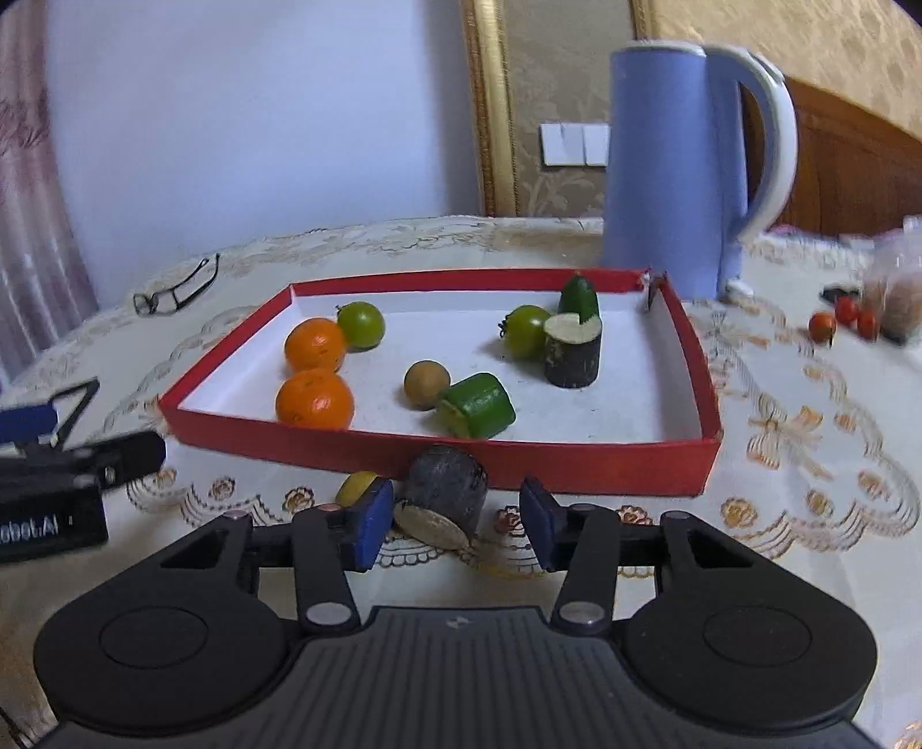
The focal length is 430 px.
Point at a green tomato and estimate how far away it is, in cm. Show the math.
Pixel: (523, 326)
Edge pixels: (517, 357), (527, 305)
Apparent size = √((527 − 517)² + (357 − 305)²) = 53 px
Actual size ≈ 3.4 cm
Depth = focal length × actual size ÷ apparent size = 430 × 3.4 ÷ 53 = 27.6 cm
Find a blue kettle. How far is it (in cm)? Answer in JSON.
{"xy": [680, 214], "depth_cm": 30.3}
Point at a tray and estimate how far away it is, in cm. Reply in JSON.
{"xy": [641, 430], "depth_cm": 21.2}
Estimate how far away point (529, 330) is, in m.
0.261
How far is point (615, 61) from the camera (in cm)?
28.3
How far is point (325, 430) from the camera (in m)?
0.192
